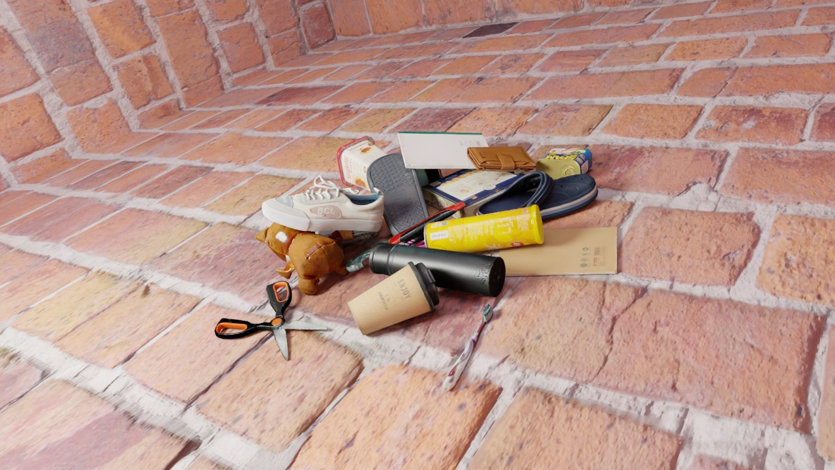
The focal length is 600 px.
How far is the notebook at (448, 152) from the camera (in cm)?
137.2
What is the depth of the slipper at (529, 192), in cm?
118.7
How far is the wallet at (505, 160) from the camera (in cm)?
131.3
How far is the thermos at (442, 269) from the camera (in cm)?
105.6
